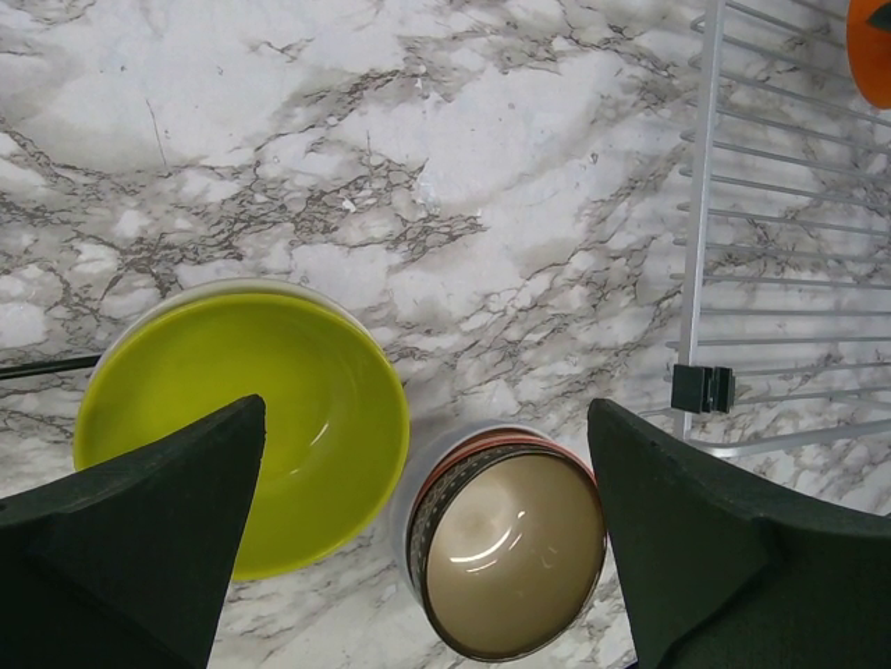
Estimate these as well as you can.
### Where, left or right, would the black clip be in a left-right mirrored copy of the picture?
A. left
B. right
A.

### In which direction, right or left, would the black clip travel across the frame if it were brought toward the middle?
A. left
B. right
A.

